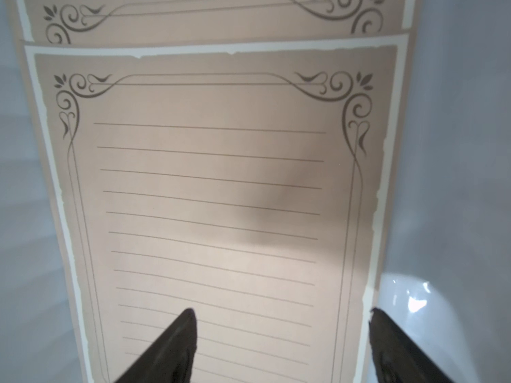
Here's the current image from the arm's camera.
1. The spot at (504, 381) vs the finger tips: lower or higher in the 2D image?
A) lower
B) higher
A
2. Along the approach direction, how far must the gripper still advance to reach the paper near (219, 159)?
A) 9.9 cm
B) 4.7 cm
B
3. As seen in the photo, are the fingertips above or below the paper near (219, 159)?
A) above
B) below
B
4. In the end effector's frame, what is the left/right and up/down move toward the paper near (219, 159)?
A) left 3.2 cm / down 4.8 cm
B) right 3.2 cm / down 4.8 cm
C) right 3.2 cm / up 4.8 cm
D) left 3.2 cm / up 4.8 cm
D
